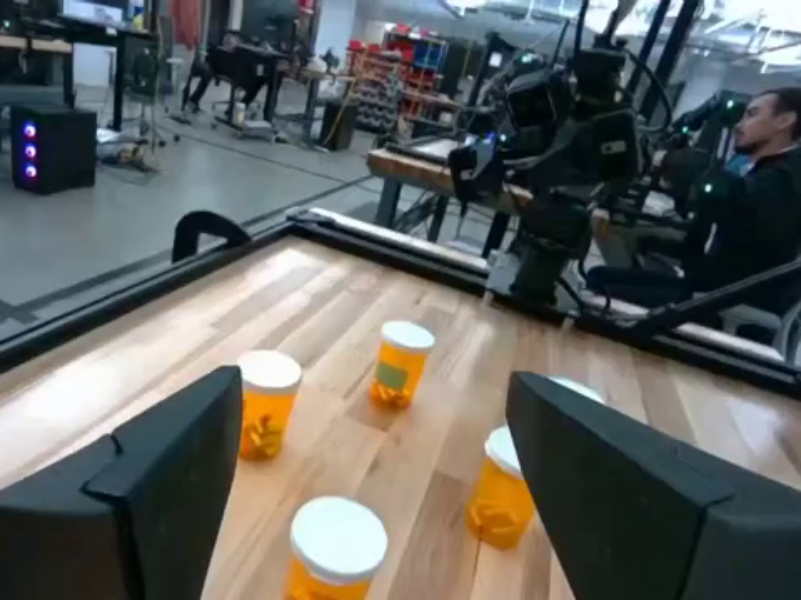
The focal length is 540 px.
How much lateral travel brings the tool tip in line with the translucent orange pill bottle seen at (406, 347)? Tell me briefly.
Close to 1.8 in right.
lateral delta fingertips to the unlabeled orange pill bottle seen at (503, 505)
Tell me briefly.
Estimate: 3.7 in right.
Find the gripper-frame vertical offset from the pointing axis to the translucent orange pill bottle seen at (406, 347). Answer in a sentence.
The TCP, moving up or down in the end effector's frame to center on the translucent orange pill bottle seen at (406, 347), needs to go 5.0 in down.
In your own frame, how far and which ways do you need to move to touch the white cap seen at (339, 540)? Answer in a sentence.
It's 0.3 in left, 5.1 in down and 3.8 in forward.
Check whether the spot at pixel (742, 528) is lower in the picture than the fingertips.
Yes.
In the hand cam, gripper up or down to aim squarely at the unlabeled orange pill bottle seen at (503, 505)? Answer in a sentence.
Move the hand down.
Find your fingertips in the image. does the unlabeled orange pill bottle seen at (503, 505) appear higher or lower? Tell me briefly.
In the image, the unlabeled orange pill bottle seen at (503, 505) appears lower than the fingertips.
